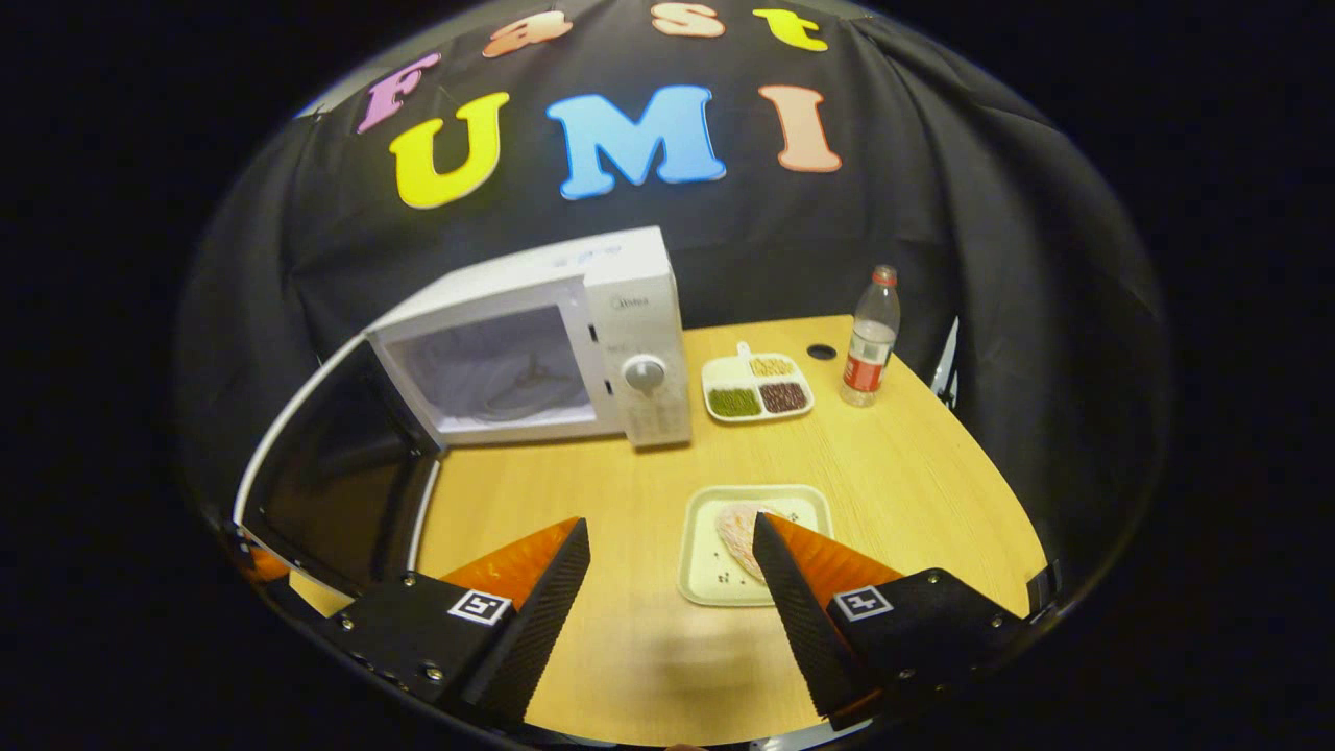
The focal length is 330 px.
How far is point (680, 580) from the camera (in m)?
0.271
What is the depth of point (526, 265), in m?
0.392
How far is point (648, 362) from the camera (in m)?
0.336
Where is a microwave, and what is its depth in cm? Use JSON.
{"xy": [526, 353], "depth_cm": 57.0}
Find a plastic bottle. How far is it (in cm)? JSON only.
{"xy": [878, 306], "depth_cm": 35.5}
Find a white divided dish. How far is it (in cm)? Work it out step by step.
Location: (730, 371)
Opposite edges: (702, 382), (807, 382)
Span in the image = 807 - 702 = 105 px
True span ≈ 17.0 cm
Depth = focal length × true span / span in the image = 330 × 17.0 / 105 = 53.4 cm
